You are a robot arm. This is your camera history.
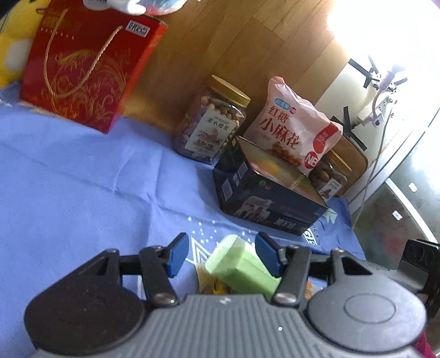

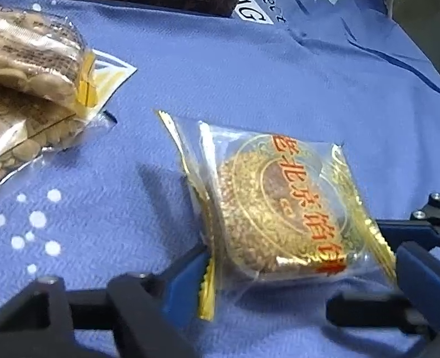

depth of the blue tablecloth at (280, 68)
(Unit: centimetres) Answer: I'd say 30.1 cm.
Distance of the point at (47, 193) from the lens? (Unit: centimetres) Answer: I'd say 15.4 cm.
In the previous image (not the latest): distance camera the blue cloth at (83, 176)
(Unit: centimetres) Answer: It's 19.6 cm away.
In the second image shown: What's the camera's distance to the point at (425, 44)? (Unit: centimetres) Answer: 59.0 cm from the camera.
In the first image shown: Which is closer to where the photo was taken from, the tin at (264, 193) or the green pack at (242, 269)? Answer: That would be the green pack.
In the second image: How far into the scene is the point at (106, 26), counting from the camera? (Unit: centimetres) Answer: It's roughly 24.4 cm from the lens.
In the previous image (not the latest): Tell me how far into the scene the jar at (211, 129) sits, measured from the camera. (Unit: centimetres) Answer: I'd estimate 35.4 cm.
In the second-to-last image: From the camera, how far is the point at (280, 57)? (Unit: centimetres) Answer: Approximately 36.2 cm.
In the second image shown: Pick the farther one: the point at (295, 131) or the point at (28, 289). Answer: The point at (295, 131), by depth.
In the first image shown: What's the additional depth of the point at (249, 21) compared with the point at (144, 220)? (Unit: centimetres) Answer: About 9.2 cm further away.
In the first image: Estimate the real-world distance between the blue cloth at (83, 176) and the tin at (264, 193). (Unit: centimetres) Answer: Close to 24.6 cm.
